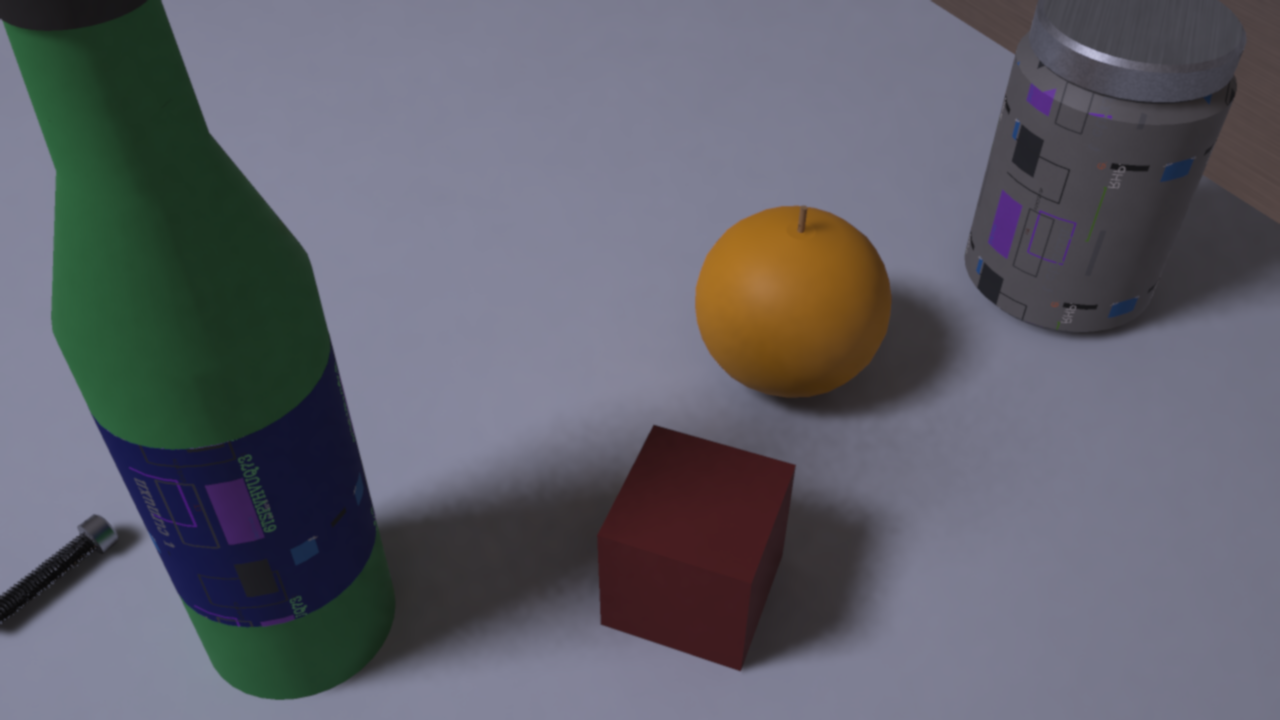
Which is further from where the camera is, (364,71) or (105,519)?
(364,71)

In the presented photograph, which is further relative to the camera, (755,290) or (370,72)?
(370,72)

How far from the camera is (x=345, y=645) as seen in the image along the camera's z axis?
13.58 inches

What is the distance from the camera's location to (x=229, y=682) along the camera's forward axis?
0.353 m

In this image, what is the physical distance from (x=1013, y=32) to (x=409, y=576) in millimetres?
685

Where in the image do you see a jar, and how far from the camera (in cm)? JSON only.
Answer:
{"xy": [1100, 156], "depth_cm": 40.6}

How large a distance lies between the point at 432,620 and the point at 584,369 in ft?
0.404

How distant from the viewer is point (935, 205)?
53.0 centimetres

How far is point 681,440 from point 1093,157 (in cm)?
18.1

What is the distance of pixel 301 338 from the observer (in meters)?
0.274

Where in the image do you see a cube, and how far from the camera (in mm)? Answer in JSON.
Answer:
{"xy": [694, 545], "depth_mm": 334}

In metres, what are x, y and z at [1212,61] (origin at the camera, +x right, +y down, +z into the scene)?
(0.191, -0.100, 0.385)

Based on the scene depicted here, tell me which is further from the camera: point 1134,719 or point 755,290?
point 755,290

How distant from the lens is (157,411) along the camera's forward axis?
0.857ft

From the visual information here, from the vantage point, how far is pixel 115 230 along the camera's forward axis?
24.0 centimetres

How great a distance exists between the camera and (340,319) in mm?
474

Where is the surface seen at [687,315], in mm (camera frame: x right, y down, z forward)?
(20, -18, 476)

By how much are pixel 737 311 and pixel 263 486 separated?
180mm

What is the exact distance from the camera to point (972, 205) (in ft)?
1.740
